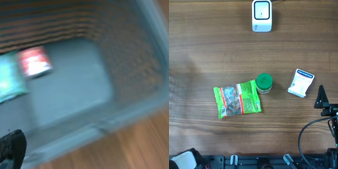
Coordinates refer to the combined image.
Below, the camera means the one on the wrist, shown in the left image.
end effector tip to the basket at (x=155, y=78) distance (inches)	9.1
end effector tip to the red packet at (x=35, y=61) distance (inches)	15.1
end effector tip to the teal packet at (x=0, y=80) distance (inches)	15.3
